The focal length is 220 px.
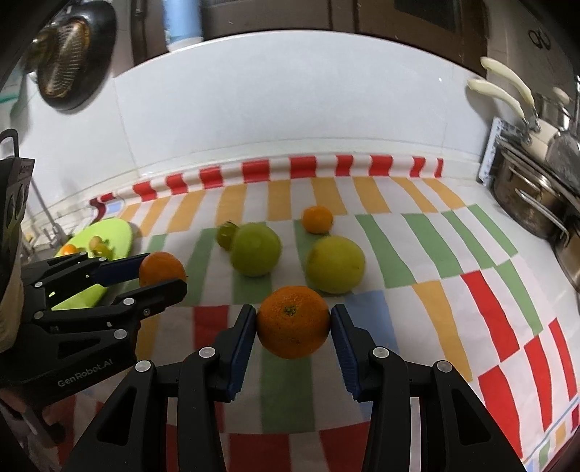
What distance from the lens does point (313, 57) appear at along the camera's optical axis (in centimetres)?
23.5

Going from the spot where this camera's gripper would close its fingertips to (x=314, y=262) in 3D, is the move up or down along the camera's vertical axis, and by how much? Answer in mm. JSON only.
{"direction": "up", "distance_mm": 27}

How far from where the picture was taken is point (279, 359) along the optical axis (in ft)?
0.505

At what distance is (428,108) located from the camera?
0.286 m

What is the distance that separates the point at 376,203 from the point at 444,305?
0.172m

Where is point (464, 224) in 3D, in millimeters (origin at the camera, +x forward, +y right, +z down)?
(256, 251, -37)

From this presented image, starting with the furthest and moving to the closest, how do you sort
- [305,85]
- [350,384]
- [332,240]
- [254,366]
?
[305,85] > [332,240] > [254,366] > [350,384]

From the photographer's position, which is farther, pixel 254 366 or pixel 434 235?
pixel 434 235

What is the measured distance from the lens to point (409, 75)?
9.70 inches

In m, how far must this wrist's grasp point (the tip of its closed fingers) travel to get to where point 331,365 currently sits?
0.059

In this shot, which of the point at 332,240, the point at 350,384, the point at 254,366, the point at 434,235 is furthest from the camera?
the point at 434,235

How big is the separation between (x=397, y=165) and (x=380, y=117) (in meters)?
0.091

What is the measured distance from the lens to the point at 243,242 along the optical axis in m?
0.188

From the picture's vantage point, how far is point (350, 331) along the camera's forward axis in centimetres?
8.8

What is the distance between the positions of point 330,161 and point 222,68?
0.742 ft

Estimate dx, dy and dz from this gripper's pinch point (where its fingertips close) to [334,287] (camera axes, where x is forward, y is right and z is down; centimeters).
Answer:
(4.8, 3.2, -0.6)

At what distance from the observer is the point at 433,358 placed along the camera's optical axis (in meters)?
0.141

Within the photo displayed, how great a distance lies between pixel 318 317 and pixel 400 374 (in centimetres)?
5.2

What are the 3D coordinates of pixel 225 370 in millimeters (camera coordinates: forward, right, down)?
(68, -24, 42)

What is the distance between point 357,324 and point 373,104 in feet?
1.077

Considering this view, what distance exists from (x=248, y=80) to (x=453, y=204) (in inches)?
14.52

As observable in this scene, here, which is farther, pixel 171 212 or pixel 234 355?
pixel 171 212

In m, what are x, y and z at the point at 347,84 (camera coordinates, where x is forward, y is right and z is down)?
(0.266, 0.082, -0.253)

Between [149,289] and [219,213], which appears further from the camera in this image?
[219,213]

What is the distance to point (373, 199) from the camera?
0.992ft

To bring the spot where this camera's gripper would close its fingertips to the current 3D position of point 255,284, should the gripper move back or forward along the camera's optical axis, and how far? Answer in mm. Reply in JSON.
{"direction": "forward", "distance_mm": 77}

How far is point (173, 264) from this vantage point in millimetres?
151
